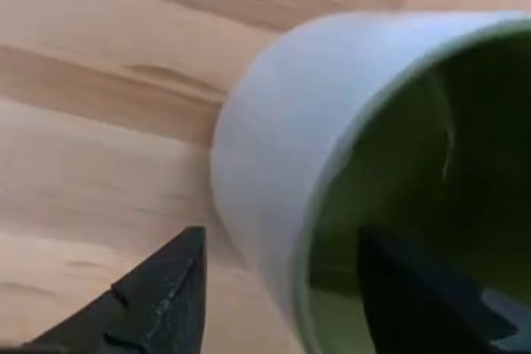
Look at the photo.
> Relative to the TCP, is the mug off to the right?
Yes
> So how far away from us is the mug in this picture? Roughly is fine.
~16cm
